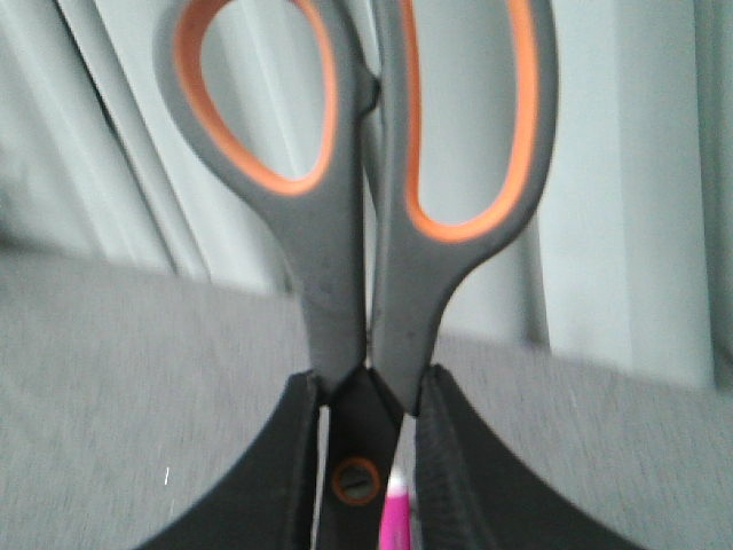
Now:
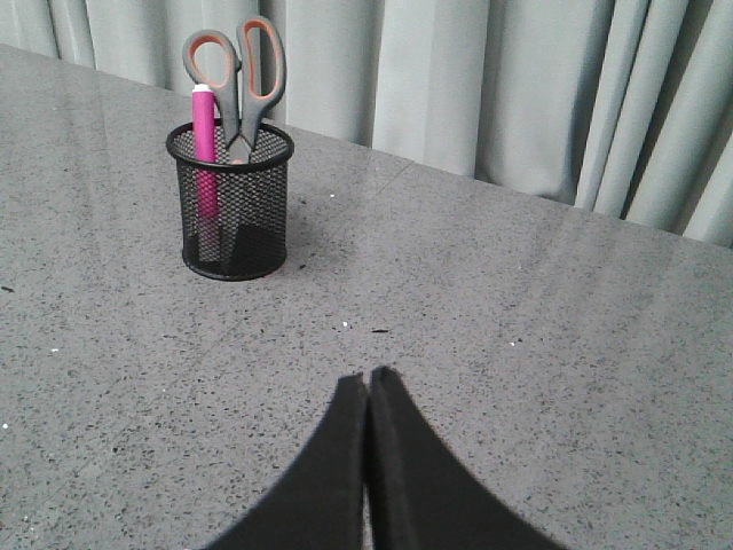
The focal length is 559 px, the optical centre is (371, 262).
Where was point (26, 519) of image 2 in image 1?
out of view
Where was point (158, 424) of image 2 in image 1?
out of view
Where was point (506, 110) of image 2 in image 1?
out of view
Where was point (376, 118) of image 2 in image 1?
[549, 314]
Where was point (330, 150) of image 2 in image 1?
[498, 373]
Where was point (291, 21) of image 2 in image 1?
hidden
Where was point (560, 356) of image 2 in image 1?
out of view
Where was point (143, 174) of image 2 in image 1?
hidden
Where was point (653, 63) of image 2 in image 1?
out of view
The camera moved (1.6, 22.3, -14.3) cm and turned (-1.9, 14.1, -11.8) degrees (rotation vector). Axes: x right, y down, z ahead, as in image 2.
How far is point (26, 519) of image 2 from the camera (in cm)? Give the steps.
Same point in image 1: out of view, so can't triangulate
Depth ≈ 26.0 cm
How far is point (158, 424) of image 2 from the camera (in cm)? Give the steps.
Same point in image 1: out of view, so can't triangulate
Depth ≈ 31.2 cm
